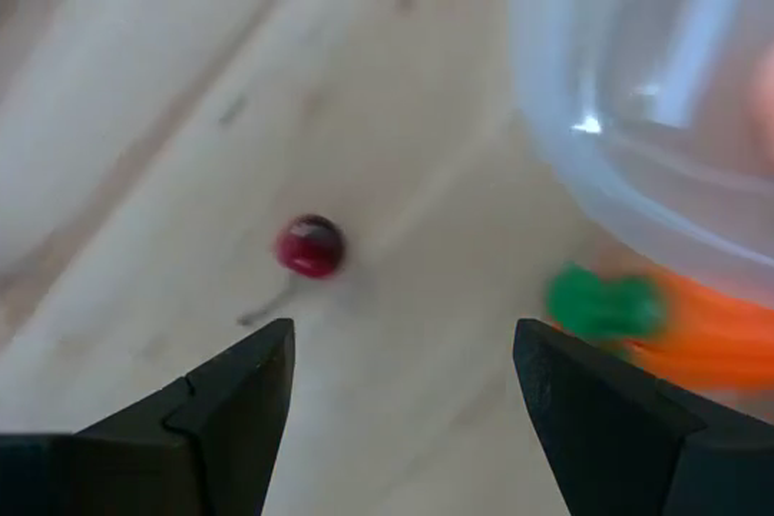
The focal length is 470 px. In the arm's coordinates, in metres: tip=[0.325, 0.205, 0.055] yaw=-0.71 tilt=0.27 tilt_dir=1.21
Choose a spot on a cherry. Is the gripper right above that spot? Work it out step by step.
Cherry: at (308, 250)
Where the gripper would land: (415, 292)
Offset right in the image: about -0.036 m
Offset up in the image: about 0.018 m
Image right, in the arm's axes = (cos(yaw), sin(yaw)) = (cos(-0.71), sin(-0.71)) = (0.758, -0.652)
Image up, in the arm's axes = (-sin(yaw), cos(yaw)) = (0.652, 0.758)
Move = offset right * image right + offset up * image up = -0.036 * (0.758, -0.652) + 0.018 * (0.652, 0.758) = (-0.016, 0.037) m
New position = tip + move = (0.325, 0.205) + (-0.016, 0.037) = (0.309, 0.242) m
Distance to move = sqrt((-0.016)^2 + 0.037^2) = 0.040 m
Lined up (within 0.02 m)? 0.040 >= 0.02, so no
